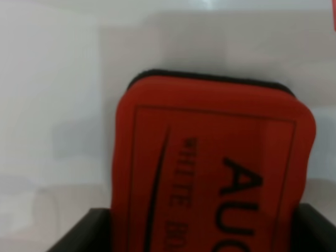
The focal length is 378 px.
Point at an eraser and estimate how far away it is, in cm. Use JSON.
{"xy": [213, 184], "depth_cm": 10.9}
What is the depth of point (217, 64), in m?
0.124
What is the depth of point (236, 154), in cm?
10.7
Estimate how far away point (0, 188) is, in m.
0.136
